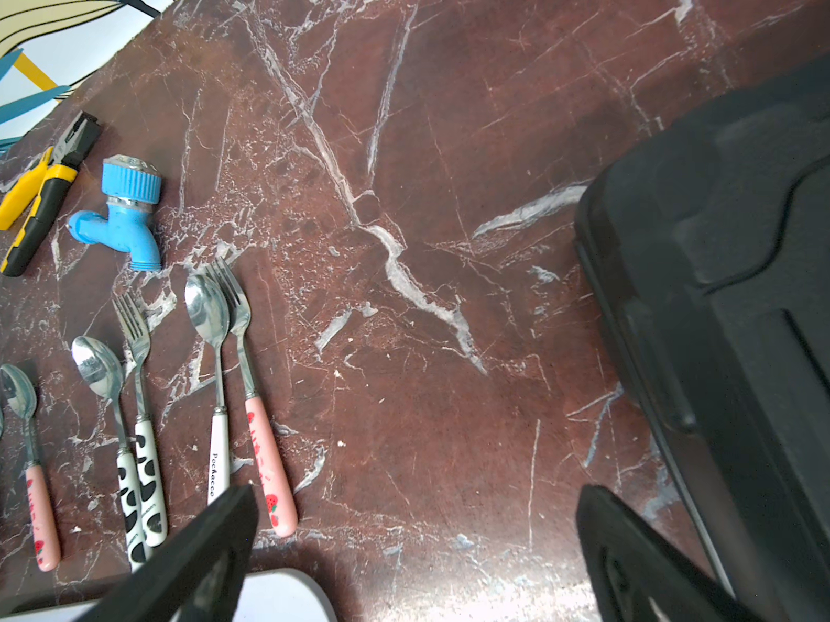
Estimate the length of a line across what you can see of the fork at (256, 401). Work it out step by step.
True size ~ 18.1 cm
Edges: (223, 260), (289, 535)
Size in pixels = sqrt((289 - 223)**2 + (535 - 260)**2) = 283 px
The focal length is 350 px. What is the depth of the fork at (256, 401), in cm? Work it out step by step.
Distance = focal length * true size / size in pixels = 350 * 18.1 / 283 = 22.4 cm
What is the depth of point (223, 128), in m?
0.290
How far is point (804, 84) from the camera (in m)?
0.099
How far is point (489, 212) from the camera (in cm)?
20.5
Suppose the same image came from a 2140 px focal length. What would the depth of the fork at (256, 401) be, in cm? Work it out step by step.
Distance = focal length * true size / size in pixels = 2140 * 18.1 / 283 = 136.9 cm
